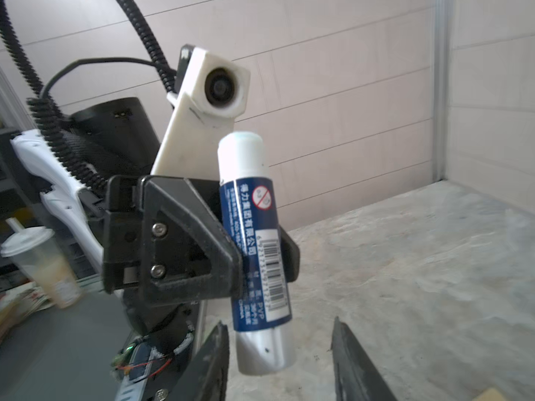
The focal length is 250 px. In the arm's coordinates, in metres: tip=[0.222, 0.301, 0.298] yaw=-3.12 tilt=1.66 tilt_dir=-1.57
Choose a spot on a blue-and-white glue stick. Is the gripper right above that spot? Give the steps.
Blue-and-white glue stick: at (249, 217)
Where the gripper would land: (277, 339)
Gap right in the picture ≈ -0.003 m
Gap up in the picture ≈ 0.024 m
Picture right, in the arm's axes = (cos(yaw), sin(yaw)) = (cos(-3.12), sin(-3.12)) = (-1.000, -0.022)
Picture up, in the arm's axes = (-sin(yaw), cos(yaw)) = (0.022, -1.000)
Move = gap right × picture right + gap up × picture up = -0.003 × (-1.000, -0.022) + 0.024 × (0.022, -1.000) = (0.004, -0.024) m
Target = tip + move = (0.222, 0.301) + (0.004, -0.024) = (0.226, 0.277) m
Length of the move = √(0.004² + (-0.024)²) = 0.024 m
Lined up (within 0.02 m)? 0.024 ≥ 0.02, so no
